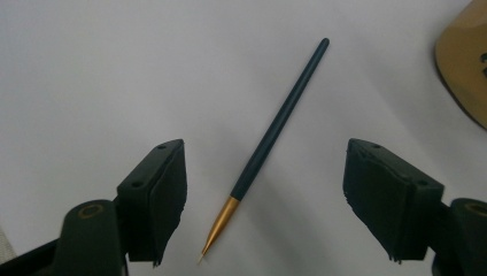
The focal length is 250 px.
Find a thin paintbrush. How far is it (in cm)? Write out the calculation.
Position in the image: (250, 170)
Endpoints: (199, 260), (327, 39)
Apparent size = √((327 - 199)² + (260 - 39)²) = 255 px
Actual size ≈ 15.2 cm
Depth = focal length · actual size / apparent size = 250 · 15.2 / 255 = 14.9 cm
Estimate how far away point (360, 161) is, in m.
0.09
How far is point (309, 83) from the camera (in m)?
0.15
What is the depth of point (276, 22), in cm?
15.6
